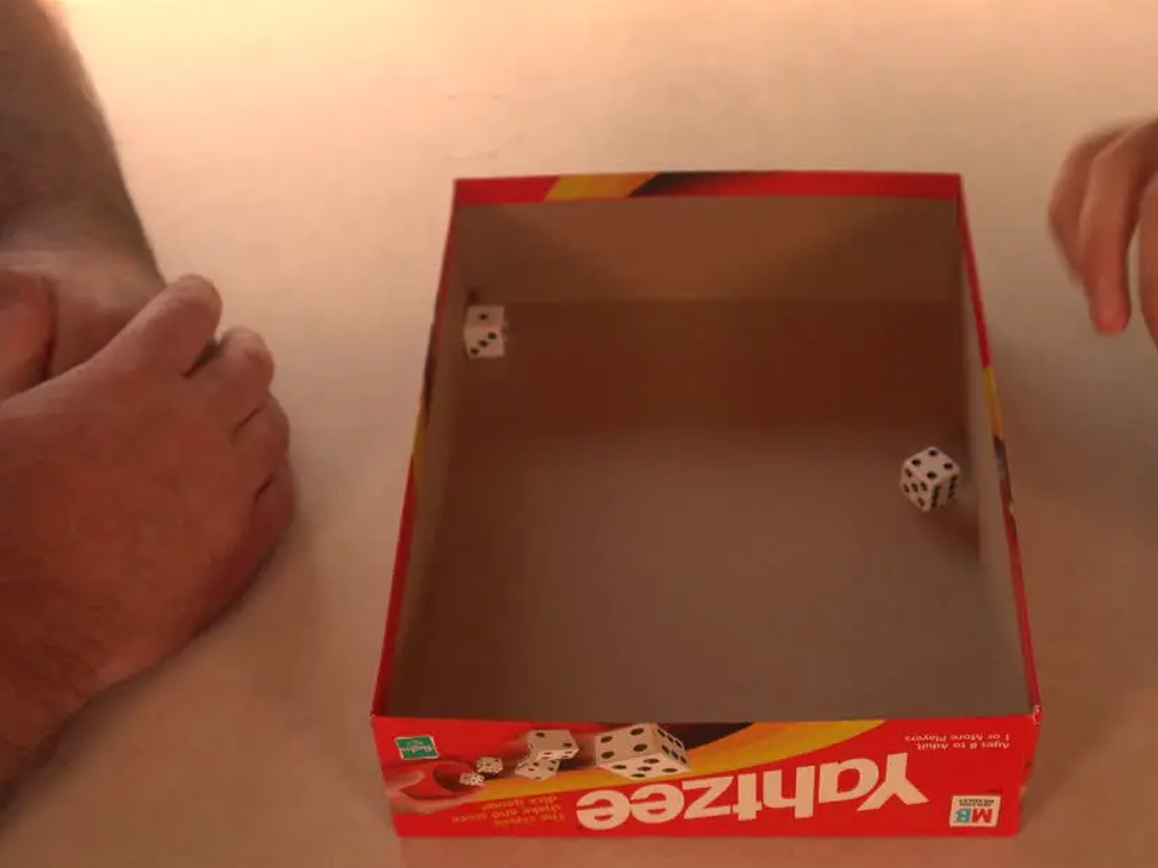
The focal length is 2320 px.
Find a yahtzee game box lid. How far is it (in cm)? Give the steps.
Position in the image: (708, 519)
Opposite edges: (687, 830), (731, 174)
Size in pixels = √((731 − 687)² + (830 − 174)²) = 657 px
Real size ≈ 24.5 cm
Distance = focal length × real size ÷ size in pixels = 2320 × 24.5 ÷ 657 = 86.5 cm
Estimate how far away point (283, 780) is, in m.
0.796
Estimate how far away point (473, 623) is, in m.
0.835
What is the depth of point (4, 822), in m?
0.791
